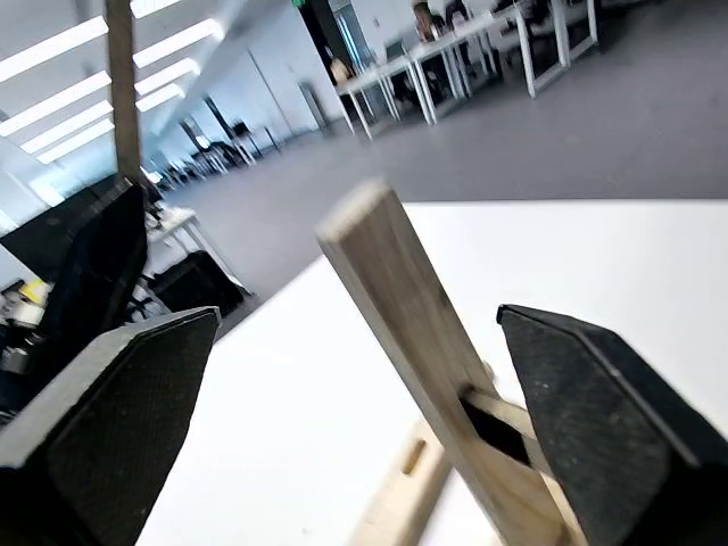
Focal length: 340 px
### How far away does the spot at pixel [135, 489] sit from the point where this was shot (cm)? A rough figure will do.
6 cm

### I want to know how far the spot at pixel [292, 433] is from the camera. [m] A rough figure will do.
0.36 m

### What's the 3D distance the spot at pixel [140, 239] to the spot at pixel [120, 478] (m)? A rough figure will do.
0.13 m

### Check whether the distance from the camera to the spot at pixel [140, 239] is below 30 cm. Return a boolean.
true

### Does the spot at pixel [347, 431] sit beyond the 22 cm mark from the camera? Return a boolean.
true

